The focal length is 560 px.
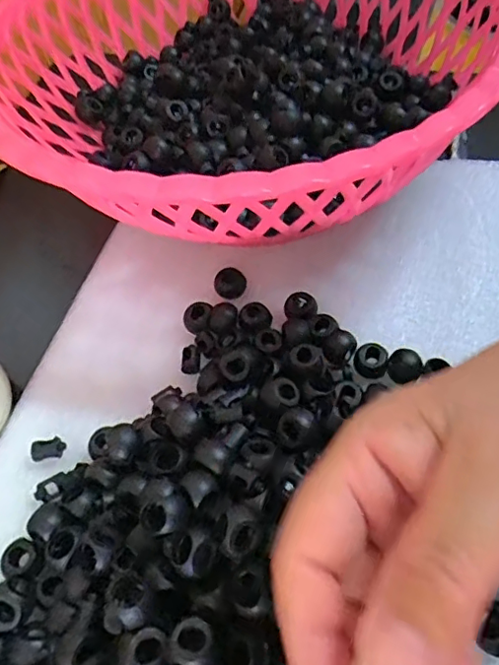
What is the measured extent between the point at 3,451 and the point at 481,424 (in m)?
0.233

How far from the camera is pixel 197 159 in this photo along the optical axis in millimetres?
313

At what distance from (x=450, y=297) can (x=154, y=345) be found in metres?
0.164

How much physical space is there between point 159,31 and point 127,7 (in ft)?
0.089

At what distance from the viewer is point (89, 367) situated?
0.310 m

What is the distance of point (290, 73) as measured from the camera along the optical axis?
0.332m

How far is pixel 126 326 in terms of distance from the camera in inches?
12.55

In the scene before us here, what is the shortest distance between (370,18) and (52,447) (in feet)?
1.139

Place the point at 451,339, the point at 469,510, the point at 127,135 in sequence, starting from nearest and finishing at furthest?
1. the point at 469,510
2. the point at 451,339
3. the point at 127,135

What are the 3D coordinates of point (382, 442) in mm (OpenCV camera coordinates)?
(37, 30, 158)

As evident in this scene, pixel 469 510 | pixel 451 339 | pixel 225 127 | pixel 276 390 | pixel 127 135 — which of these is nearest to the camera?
pixel 469 510

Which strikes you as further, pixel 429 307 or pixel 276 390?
pixel 429 307

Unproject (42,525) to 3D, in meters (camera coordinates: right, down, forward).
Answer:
(-0.086, 0.080, 0.252)

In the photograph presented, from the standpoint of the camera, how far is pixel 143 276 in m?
0.331

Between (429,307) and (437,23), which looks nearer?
(429,307)

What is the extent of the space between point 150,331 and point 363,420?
0.172m

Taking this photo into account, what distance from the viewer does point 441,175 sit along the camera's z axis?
343 millimetres

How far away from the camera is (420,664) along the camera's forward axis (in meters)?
0.129

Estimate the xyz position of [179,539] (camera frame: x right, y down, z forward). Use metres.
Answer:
(-0.025, 0.076, 0.220)

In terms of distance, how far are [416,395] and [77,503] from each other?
16.2 cm

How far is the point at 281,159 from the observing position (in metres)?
0.297

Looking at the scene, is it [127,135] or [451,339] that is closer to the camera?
[451,339]

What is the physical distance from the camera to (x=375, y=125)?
307 mm
